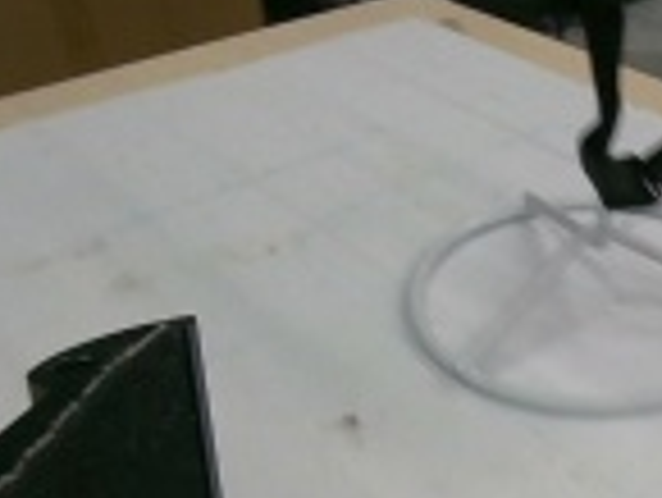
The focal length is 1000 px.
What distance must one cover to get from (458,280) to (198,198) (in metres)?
0.138

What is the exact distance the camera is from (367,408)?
1.068 ft

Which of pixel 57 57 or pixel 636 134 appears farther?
pixel 57 57

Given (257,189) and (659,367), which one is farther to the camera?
(257,189)

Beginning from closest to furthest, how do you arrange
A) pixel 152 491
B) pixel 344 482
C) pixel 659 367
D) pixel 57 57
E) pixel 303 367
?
pixel 152 491, pixel 344 482, pixel 659 367, pixel 303 367, pixel 57 57

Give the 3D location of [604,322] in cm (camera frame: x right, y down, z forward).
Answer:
(9.8, 2.6, 34.7)

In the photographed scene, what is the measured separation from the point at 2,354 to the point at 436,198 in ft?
0.589

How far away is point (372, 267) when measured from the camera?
0.400m

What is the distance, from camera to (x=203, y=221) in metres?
0.448

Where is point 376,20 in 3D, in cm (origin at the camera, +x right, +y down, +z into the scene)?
(3.4, -15.9, 71.8)

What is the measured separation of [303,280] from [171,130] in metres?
0.166

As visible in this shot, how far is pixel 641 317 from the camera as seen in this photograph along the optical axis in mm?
346

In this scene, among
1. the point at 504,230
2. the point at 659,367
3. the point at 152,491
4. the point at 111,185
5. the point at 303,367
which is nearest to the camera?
the point at 152,491

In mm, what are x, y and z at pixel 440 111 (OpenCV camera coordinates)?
(58, -71, 524)

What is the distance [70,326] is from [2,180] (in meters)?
0.137

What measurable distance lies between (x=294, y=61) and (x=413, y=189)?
0.592ft

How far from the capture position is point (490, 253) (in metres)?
0.398

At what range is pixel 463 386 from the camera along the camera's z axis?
32.9 cm

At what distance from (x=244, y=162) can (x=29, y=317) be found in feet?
0.441

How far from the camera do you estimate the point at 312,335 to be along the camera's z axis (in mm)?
365

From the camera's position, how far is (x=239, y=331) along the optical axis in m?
0.373

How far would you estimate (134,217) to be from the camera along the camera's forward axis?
18.00 inches

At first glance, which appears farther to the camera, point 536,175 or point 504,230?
point 536,175
